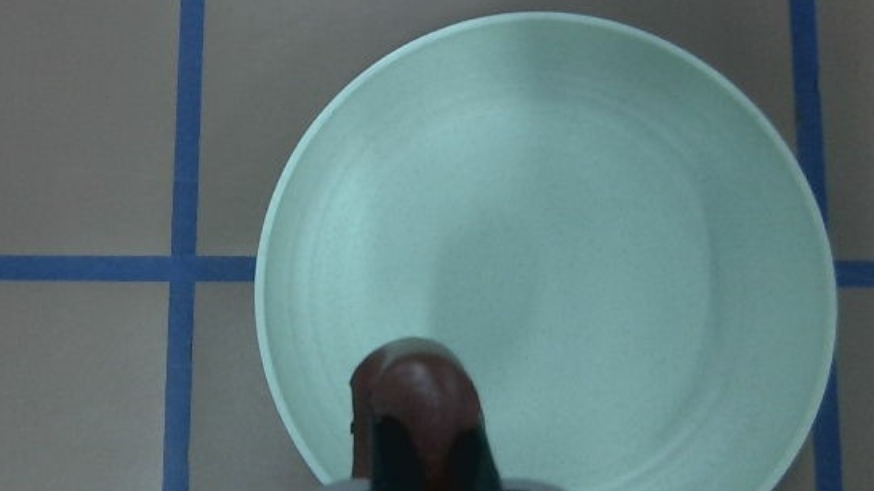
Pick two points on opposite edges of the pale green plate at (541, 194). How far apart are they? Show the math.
Actual size ~ 19.7 cm
Edge pixels: (267, 214), (834, 319)
Apparent size = sqrt((834 - 267)**2 + (319 - 214)**2) = 577 px
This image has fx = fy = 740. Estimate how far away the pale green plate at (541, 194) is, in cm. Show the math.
Distance from the camera = focal length * actual size / apparent size = 740 * 19.7 / 577 = 25.3 cm
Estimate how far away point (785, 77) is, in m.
0.284
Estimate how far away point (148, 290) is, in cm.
28.7
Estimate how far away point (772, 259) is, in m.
0.263
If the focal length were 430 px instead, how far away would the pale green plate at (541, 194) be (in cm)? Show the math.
Distance from the camera = focal length * actual size / apparent size = 430 * 19.7 / 577 = 14.7 cm
